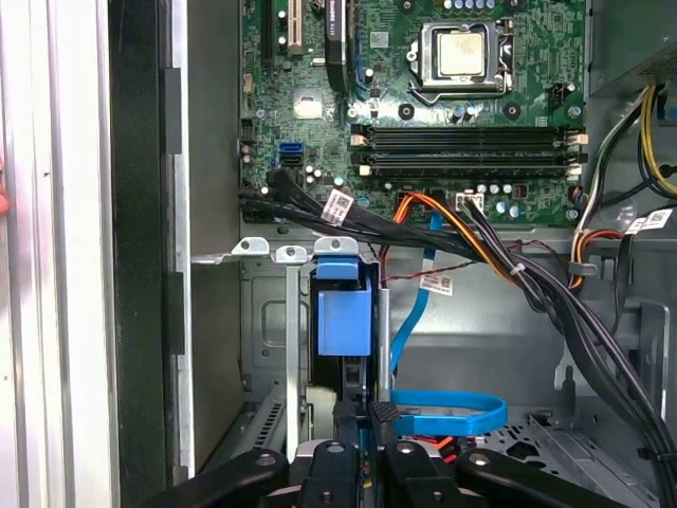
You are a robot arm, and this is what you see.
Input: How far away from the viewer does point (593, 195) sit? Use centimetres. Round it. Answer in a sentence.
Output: From the lens, point (593, 195) is about 29 centimetres away.
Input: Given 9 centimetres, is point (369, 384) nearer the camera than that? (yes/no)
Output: no
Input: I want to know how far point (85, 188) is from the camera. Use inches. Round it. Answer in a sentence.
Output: Point (85, 188) lies at roughly 13 inches from the camera.
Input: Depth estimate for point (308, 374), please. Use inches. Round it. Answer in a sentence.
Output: The z-distance from the camera to point (308, 374) is 7 inches.
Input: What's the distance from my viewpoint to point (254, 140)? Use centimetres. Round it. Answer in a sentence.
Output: From the viewpoint of this photo, point (254, 140) is 30 centimetres away.
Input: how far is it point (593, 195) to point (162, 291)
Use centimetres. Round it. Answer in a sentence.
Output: The direct distance between point (593, 195) and point (162, 291) works out to 29 centimetres.
